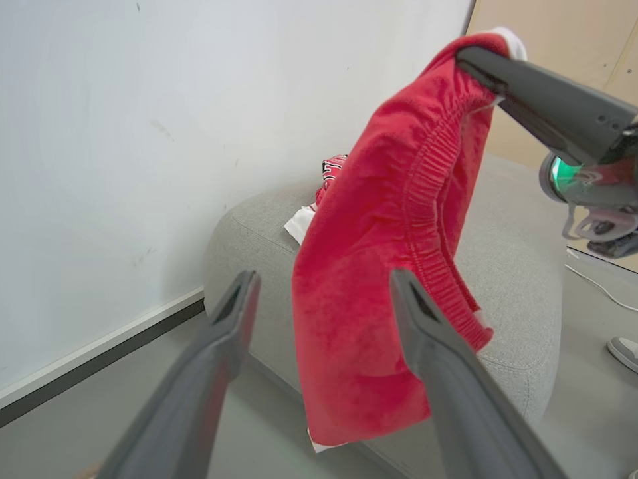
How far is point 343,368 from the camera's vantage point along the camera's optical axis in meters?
0.20

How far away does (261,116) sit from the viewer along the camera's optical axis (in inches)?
27.43

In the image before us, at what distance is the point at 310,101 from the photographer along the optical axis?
80.6 centimetres

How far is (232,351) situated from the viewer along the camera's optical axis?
81 millimetres

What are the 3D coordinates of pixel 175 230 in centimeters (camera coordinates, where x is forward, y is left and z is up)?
(63.1, 28.0, 1.7)

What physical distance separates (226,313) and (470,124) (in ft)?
0.47

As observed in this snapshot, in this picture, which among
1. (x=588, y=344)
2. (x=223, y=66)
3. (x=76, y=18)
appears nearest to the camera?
(x=76, y=18)

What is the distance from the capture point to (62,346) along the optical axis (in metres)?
0.53

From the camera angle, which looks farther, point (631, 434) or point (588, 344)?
point (588, 344)

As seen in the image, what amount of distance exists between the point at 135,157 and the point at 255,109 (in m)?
0.27

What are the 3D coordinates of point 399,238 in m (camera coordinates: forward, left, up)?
(0.166, -0.041, 0.000)

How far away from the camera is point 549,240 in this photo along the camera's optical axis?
616mm

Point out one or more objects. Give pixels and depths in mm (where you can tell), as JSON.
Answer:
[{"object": "hanging cloth", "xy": [369, 266], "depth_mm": 175}, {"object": "cable", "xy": [621, 304]}]

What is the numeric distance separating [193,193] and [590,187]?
24.11 inches

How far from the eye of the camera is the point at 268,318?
0.49m

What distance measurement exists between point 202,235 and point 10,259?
0.32m

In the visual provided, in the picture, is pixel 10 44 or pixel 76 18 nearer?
pixel 10 44

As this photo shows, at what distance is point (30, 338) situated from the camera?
47.8cm
